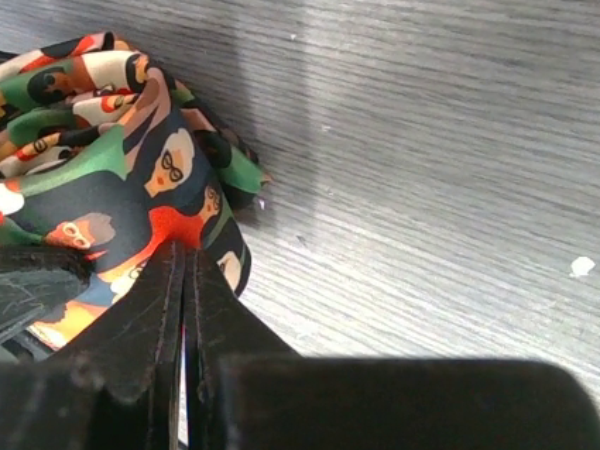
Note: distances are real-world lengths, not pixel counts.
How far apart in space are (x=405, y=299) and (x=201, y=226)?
0.057 meters

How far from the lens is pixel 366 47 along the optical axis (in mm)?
133

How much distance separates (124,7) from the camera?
0.163 metres

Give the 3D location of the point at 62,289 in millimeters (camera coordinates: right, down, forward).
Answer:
(-56, 16, 139)

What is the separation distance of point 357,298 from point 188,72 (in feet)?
0.260

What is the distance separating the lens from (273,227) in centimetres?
18.2

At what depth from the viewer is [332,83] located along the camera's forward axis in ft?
0.467

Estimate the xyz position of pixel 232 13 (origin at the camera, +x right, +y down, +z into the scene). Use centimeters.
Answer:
(-1.7, -5.2, 14.6)

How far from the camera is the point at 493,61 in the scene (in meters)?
0.121

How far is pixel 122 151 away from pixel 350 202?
60 mm

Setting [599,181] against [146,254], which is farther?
[146,254]

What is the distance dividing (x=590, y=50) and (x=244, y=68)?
0.250 feet

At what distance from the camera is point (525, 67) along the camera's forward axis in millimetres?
119

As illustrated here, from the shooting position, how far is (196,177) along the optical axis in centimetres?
15.4

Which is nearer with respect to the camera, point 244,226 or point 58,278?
point 58,278

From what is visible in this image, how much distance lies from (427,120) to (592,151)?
0.031m

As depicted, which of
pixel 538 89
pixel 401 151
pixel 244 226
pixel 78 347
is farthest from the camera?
pixel 244 226

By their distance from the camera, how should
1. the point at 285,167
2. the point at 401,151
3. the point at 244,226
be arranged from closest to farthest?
the point at 401,151 < the point at 285,167 < the point at 244,226

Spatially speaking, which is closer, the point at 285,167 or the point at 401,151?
the point at 401,151

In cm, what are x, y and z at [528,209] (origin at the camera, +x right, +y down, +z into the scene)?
(4.6, -0.4, 13.5)

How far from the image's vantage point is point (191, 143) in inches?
6.05

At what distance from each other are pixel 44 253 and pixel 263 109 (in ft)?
0.215

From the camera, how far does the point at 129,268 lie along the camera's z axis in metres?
0.146
